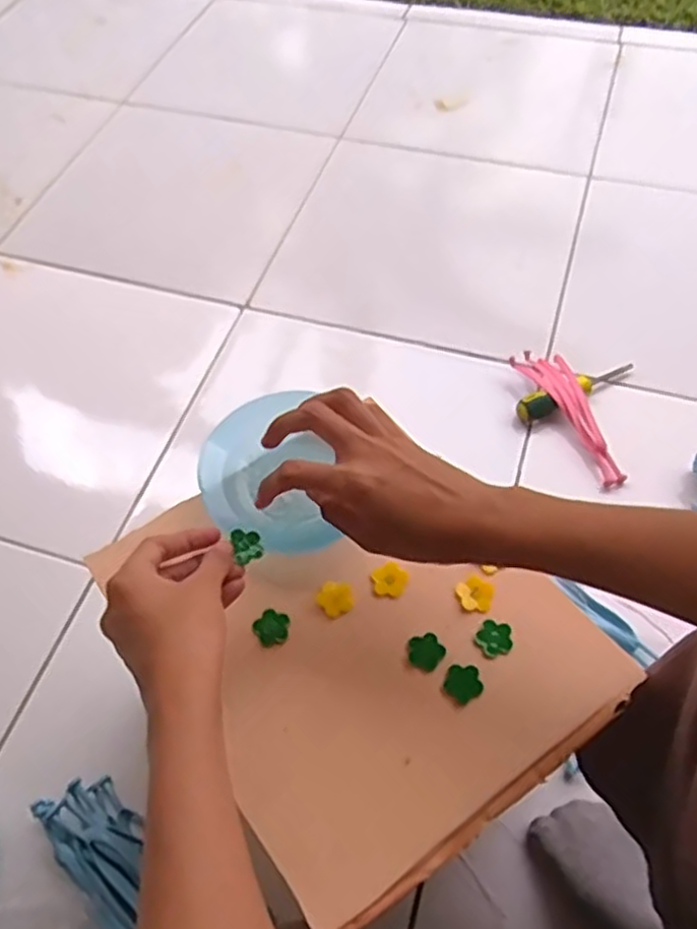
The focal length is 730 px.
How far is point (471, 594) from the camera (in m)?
0.474
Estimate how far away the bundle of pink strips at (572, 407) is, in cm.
83.2
